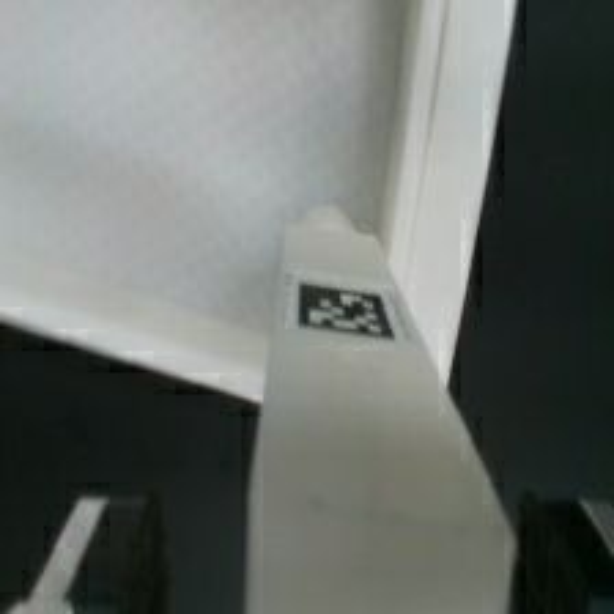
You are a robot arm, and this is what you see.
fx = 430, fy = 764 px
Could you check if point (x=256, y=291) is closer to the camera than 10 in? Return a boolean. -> True
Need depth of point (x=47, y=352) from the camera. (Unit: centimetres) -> About 18.3 cm
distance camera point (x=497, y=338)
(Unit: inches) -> About 7.2 in
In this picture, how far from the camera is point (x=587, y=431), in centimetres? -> About 19.1 cm
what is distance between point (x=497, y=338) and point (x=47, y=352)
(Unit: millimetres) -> About 190 mm
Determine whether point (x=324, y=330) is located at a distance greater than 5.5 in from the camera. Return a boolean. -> False
